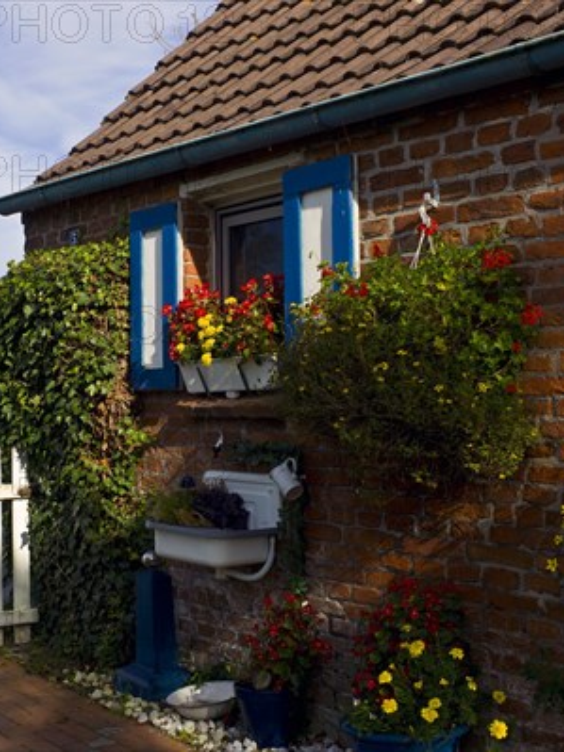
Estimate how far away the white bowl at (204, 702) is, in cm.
518.2
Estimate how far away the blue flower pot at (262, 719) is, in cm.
480.1
